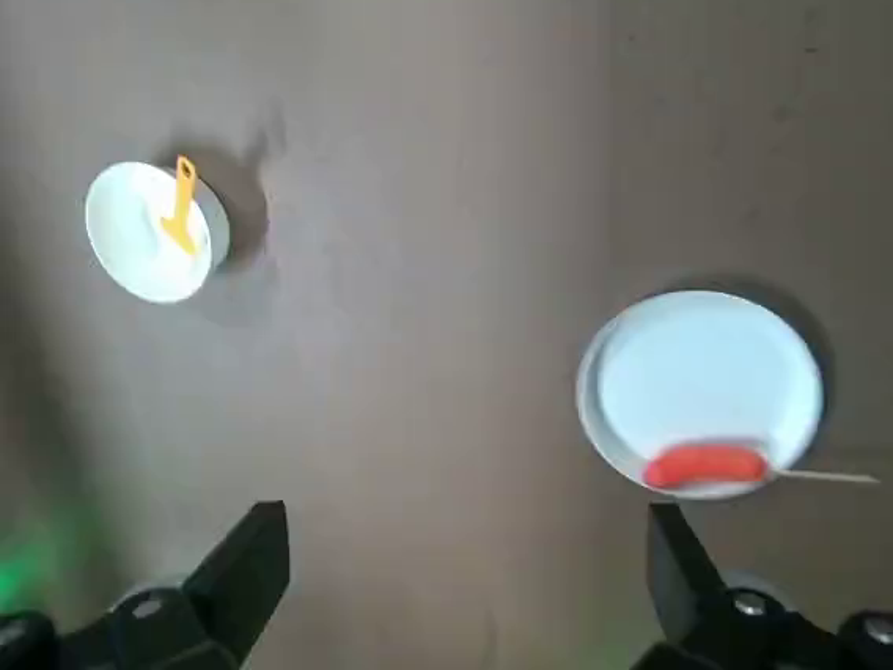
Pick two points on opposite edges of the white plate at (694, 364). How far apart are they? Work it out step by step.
Physical span ≈ 18.6 cm
Opposite edges: (578, 398), (818, 369)
Apparent span = √((818 − 578)² + (398 − 369)²) = 242 px
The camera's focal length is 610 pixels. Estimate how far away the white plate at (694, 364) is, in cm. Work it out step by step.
Depth = focal length × physical span ÷ apparent span = 610 × 18.6 ÷ 242 = 46.9 cm
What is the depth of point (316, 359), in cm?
56.7
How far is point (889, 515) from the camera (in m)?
0.498
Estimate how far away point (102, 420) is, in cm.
64.7
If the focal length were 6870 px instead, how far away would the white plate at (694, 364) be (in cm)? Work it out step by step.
Depth = focal length × physical span ÷ apparent span = 6870 × 18.6 ÷ 242 = 528.0 cm
